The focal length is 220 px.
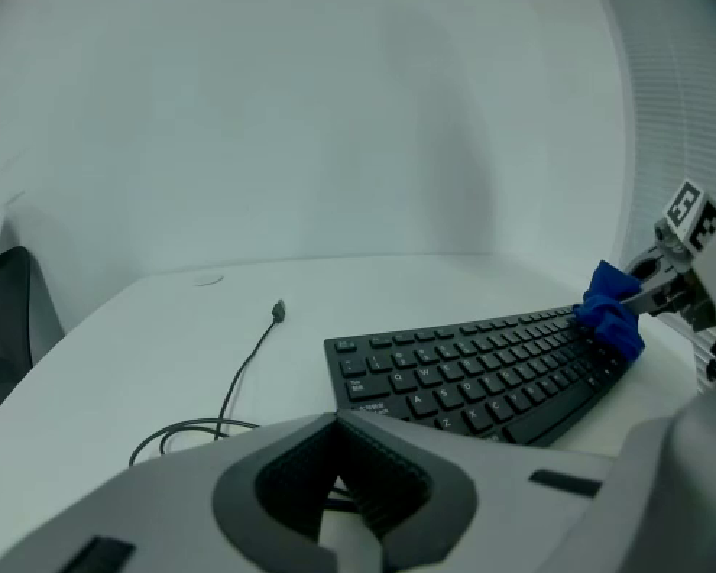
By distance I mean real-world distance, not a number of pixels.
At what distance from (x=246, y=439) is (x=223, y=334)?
17.1 centimetres

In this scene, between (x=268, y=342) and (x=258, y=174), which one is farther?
(x=258, y=174)

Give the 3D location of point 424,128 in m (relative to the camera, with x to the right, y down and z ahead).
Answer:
(0.157, -0.364, 0.441)

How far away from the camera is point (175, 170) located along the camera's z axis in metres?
0.323

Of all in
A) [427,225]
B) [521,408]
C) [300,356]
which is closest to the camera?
[521,408]

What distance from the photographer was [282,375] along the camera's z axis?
0.160 meters

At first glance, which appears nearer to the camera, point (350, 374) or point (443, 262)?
point (350, 374)

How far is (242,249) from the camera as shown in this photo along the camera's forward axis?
16.61 inches

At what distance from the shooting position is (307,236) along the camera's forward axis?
0.455m

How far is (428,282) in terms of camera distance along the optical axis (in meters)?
0.361

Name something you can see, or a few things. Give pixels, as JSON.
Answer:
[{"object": "cloth", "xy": [611, 307]}, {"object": "cable", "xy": [227, 394]}]

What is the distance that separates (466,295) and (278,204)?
384mm

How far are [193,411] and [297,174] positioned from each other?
0.429 meters

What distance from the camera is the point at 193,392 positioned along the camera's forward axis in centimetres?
13.0

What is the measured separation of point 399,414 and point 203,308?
0.891 ft

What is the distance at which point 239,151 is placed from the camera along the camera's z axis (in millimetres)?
355

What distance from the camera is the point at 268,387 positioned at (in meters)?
0.147

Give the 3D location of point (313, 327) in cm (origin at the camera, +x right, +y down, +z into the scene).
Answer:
(-4.8, 4.4, 22.7)
